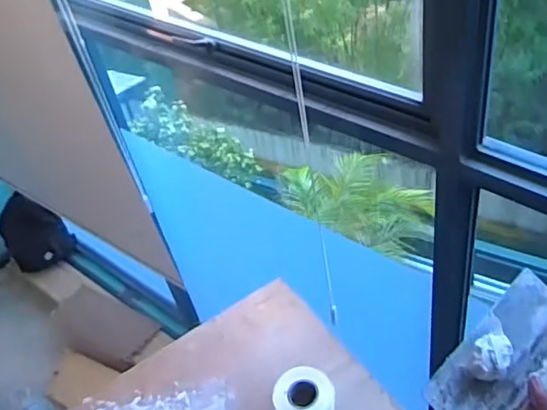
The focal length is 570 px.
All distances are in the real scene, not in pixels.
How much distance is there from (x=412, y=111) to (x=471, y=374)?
0.623 metres

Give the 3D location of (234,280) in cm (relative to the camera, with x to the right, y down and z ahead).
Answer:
(-13.3, 28.2, 221.6)

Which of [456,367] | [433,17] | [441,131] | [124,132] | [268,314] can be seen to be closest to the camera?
[456,367]

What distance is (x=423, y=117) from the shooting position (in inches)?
41.62

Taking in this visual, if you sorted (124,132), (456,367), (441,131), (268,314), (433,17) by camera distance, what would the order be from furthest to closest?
(124,132) > (268,314) > (441,131) > (433,17) > (456,367)

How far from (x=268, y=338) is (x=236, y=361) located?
79mm

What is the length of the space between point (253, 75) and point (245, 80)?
24 millimetres

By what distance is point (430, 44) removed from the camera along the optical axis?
963 millimetres

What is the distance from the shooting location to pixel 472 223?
115.1cm

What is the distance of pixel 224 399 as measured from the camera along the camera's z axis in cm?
112.2

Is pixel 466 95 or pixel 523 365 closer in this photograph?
pixel 523 365

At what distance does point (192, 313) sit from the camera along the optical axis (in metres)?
2.758

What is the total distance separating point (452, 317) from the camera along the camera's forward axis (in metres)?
1.329

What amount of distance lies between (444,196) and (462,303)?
311mm

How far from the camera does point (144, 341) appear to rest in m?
2.812

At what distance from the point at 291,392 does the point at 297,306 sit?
0.823 ft

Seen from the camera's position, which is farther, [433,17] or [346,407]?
[346,407]

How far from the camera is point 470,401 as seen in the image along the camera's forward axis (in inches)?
21.97

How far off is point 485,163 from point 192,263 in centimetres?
153.7

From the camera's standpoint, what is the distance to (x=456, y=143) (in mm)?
1016

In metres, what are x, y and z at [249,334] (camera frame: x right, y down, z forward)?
(-0.043, 0.269, 1.227)

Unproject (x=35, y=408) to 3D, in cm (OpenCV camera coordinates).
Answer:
(-96.6, 83.4, 258.3)

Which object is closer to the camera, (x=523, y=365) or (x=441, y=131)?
(x=523, y=365)
